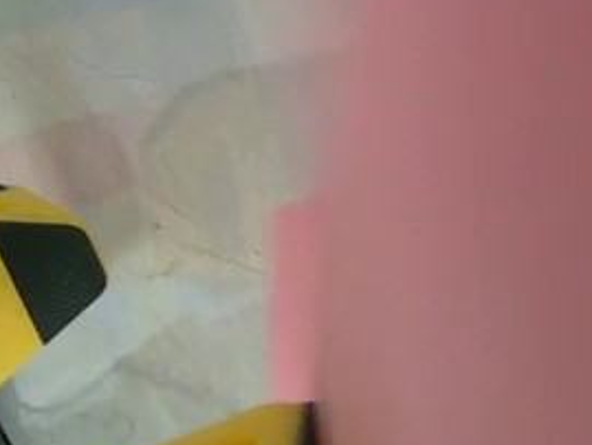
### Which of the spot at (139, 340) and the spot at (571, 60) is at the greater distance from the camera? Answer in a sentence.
The spot at (139, 340) is deeper.

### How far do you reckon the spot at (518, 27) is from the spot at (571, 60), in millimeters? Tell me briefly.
Roughly 6 mm.

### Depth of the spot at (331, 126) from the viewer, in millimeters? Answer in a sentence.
I'd estimate 115 mm.

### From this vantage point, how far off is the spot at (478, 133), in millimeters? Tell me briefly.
Depth: 87 mm.

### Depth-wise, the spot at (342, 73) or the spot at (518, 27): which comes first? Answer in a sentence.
The closer one is the spot at (518, 27).

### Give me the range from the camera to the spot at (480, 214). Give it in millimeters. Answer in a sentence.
The camera is 90 mm from the spot at (480, 214).

